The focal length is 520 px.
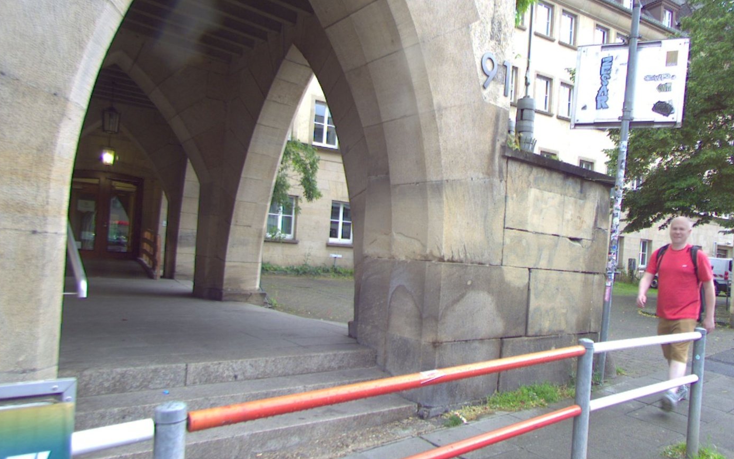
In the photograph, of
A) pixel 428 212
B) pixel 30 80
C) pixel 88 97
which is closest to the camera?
pixel 30 80

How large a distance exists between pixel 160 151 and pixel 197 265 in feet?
15.1

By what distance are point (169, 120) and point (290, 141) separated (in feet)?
6.02

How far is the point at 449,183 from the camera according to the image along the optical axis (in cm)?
412

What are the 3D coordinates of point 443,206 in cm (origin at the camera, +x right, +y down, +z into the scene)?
(61, -17, 411)

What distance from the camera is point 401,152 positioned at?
14.2 ft

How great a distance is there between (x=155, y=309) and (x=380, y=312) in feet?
9.94

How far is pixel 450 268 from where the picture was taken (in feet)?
13.6

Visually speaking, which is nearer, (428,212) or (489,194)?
(428,212)

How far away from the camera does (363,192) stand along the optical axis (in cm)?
517

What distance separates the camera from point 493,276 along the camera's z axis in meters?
4.44

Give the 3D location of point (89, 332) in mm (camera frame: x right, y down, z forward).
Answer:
(-2229, 808, 4344)

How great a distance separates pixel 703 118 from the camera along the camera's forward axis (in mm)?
18981

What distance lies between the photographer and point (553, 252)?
16.2ft

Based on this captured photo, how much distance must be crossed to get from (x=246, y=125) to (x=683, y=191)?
18.5 metres

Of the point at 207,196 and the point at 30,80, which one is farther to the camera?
the point at 207,196

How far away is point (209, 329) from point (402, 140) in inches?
96.1

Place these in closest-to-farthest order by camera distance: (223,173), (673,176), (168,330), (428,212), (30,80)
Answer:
(30,80)
(428,212)
(168,330)
(223,173)
(673,176)

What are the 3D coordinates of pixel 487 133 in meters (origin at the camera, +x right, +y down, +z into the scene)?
(1.03, -0.78, 4.41)

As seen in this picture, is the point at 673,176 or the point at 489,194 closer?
the point at 489,194

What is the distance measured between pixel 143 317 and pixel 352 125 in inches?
112

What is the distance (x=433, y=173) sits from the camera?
4.10 m

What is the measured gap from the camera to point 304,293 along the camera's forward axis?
12453 mm
